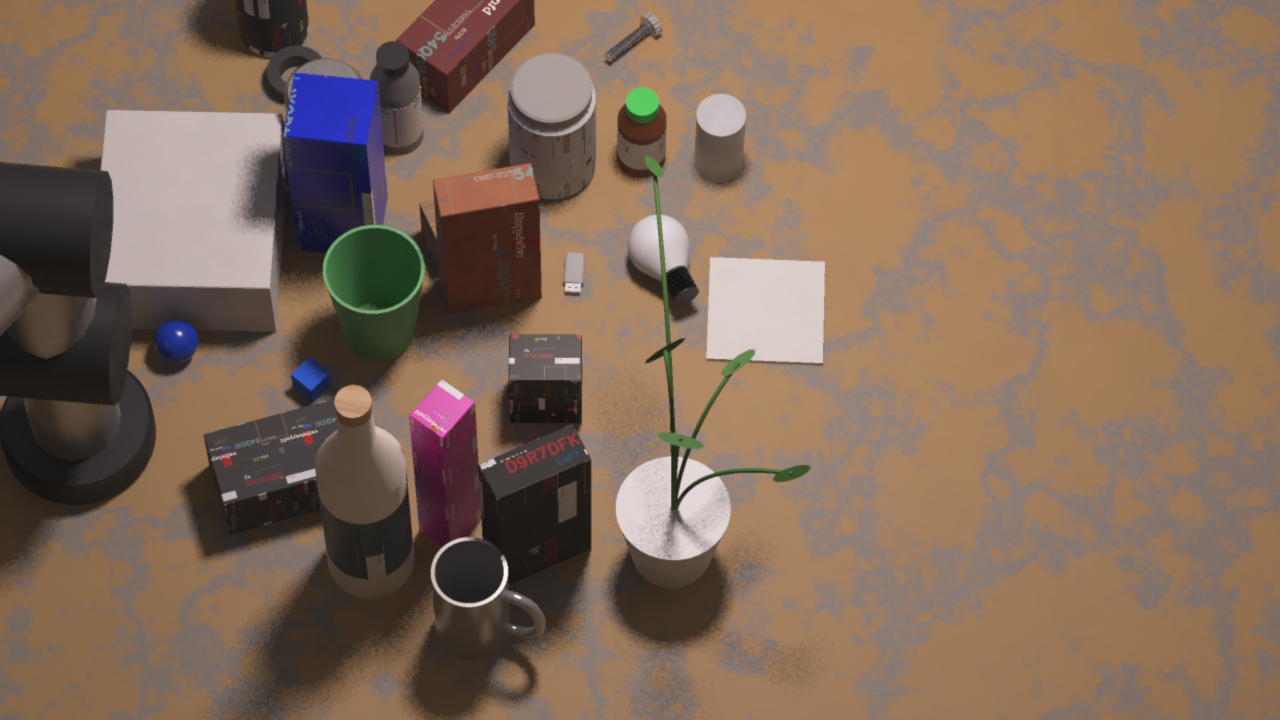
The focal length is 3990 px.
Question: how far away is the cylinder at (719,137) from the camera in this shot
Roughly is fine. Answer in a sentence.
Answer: From the lens, the cylinder at (719,137) is about 3.6 m away.

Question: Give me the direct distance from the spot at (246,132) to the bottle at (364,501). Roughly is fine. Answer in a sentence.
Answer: The real-world distance between the spot at (246,132) and the bottle at (364,501) is approximately 0.5 m.

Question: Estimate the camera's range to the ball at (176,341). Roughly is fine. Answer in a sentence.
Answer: The camera sees the ball at (176,341) at a depth of 3.6 m.

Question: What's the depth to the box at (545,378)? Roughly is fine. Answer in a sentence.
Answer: Along the camera's viewing axis, the box at (545,378) is 3.5 m out.

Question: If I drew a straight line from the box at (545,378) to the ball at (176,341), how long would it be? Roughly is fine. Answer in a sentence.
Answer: distance from the box at (545,378) to the ball at (176,341) is roughly 0.3 m

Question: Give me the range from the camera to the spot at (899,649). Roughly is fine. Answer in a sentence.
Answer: Looking through the camera, the spot at (899,649) is about 3.5 m away.

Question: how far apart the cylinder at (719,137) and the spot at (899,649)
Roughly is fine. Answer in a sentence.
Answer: As the crow flies, the cylinder at (719,137) to the spot at (899,649) is 0.5 m.

